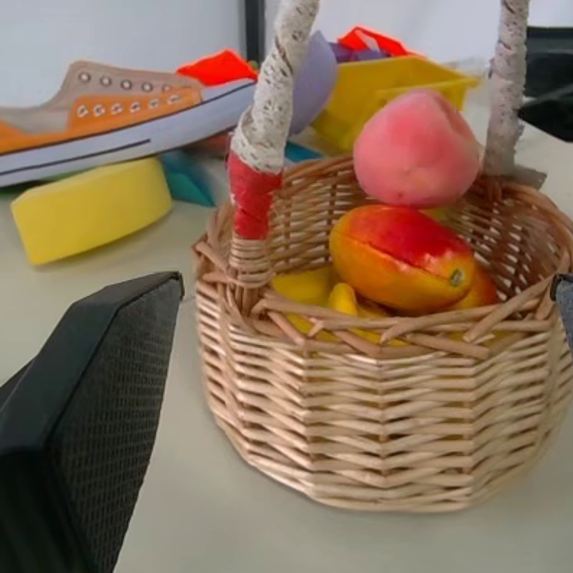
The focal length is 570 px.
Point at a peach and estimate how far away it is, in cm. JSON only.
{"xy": [414, 152], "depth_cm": 29.4}
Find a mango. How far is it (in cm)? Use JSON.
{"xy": [401, 260], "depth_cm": 27.2}
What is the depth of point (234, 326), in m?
0.22
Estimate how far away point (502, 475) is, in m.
0.25
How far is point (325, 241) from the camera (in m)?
0.38
